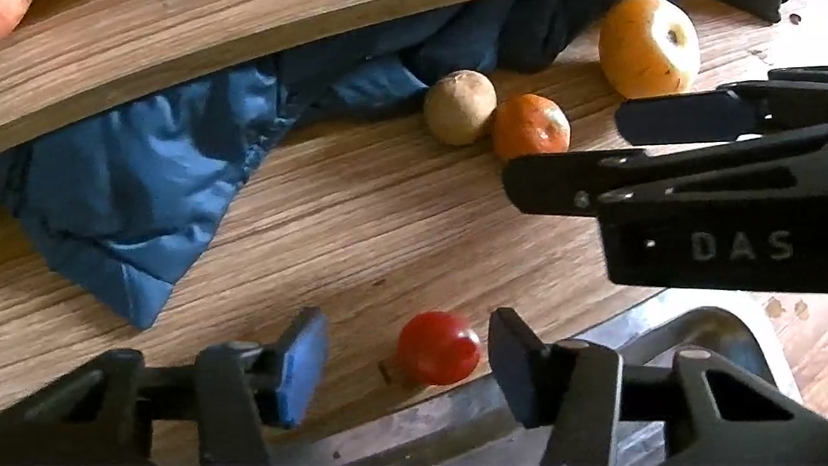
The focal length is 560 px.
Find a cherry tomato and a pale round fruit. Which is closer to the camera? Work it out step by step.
Cherry tomato: at (438, 344), depth: about 16.3 cm
Pale round fruit: at (459, 106), depth: about 20.0 cm
Depths: 16.3 < 20.0
Closer to the camera: cherry tomato
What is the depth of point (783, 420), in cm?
6.5
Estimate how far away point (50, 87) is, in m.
0.135
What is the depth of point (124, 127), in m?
0.152
